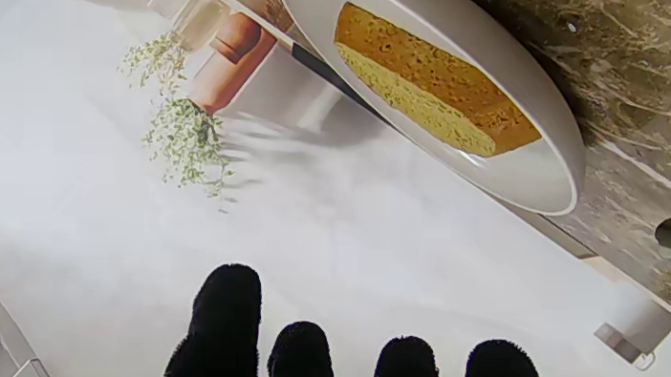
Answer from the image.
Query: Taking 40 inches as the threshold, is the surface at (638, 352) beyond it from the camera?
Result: No
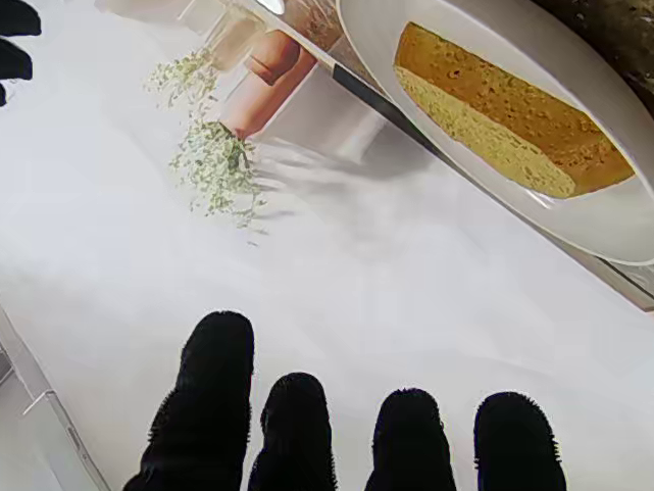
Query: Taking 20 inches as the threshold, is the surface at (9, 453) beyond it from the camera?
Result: Yes
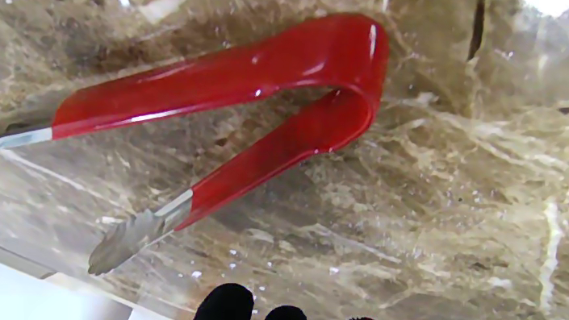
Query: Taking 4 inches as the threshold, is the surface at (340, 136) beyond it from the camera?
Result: Yes
